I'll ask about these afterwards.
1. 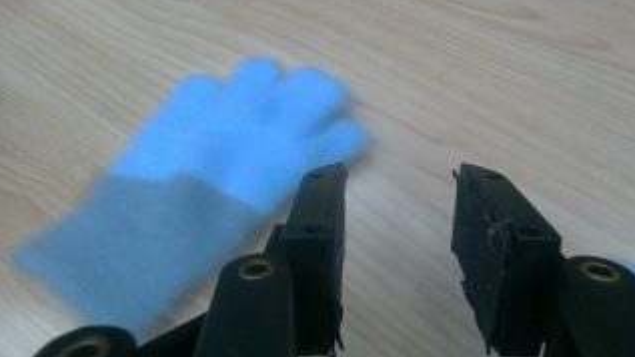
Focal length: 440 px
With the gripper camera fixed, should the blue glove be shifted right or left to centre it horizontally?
Right
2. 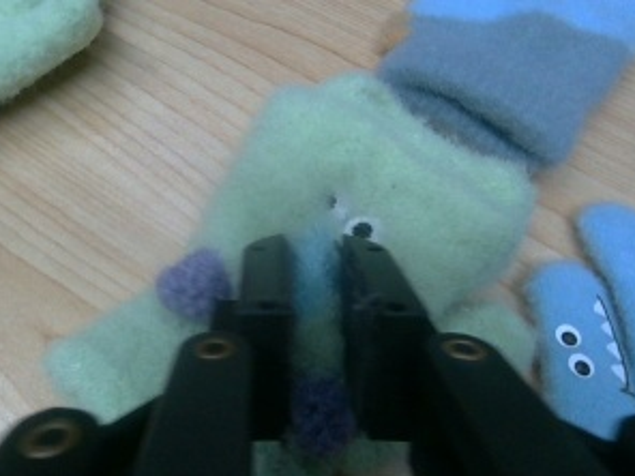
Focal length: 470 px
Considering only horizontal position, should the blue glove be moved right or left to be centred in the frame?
Left
